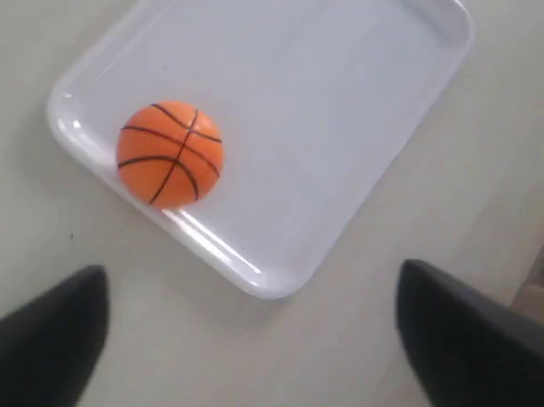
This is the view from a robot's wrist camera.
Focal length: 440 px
A stop to keep the orange ball from being dragged toward the gripper should go on which side of the orange ball, right or left, in the camera's view? right
Mirror this picture across its vertical midline: is the orange ball now left or right of centre? right
